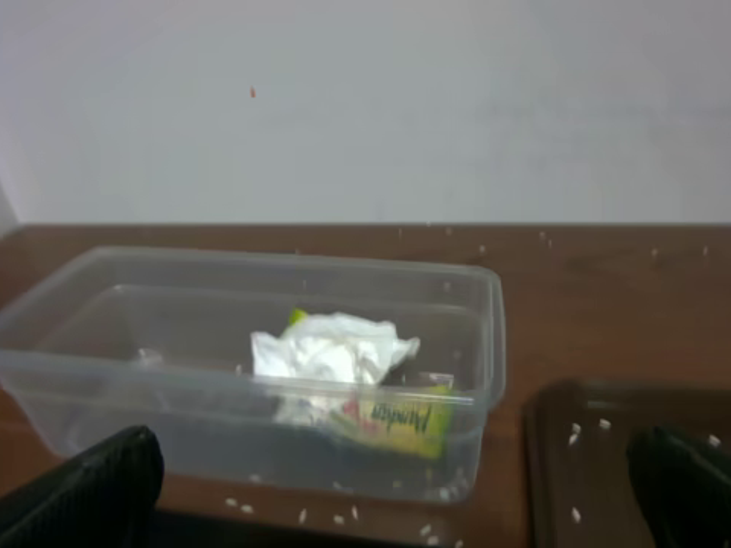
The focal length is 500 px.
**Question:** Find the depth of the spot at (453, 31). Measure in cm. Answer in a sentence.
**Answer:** From the viewpoint of this photo, the spot at (453, 31) is 52.4 centimeters away.

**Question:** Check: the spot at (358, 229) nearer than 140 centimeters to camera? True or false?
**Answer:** true

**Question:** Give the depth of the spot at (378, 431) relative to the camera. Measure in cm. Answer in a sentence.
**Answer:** From the viewpoint of this photo, the spot at (378, 431) is 26.5 centimeters away.

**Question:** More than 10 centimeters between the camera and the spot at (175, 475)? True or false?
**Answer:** true

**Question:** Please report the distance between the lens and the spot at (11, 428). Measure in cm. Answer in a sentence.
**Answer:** The spot at (11, 428) has a depth from the camera of 37.9 centimeters.

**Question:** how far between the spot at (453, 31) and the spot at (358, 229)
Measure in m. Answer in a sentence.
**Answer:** The 3D distance between the spot at (453, 31) and the spot at (358, 229) comes to 0.254 meters.

